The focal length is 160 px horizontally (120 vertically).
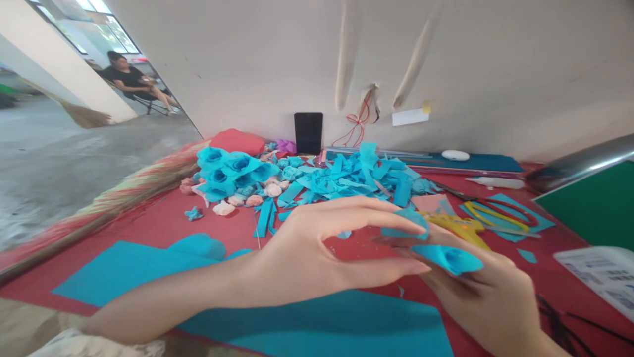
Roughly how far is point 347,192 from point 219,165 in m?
0.269

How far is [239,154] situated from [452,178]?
1.679 ft

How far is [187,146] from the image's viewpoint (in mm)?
476

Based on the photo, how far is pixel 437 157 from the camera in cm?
45.0

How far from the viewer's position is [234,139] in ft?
1.314

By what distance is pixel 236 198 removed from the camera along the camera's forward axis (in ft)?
1.082

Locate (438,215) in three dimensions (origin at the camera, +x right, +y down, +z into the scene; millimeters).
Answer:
(238, 94, 289)

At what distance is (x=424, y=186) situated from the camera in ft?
1.171

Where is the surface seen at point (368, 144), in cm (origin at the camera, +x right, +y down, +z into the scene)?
(14.0, -10.6, 37.3)

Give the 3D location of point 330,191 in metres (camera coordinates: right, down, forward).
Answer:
(0.044, 0.039, 0.341)

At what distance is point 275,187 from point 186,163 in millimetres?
279

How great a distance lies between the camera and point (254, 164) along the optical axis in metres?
0.308

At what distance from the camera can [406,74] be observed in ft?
1.009

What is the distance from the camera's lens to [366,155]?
368 mm

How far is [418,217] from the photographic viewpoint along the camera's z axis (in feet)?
0.318

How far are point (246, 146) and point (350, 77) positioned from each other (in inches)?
12.19

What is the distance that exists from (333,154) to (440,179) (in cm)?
28.4

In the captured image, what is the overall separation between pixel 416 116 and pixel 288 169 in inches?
13.56
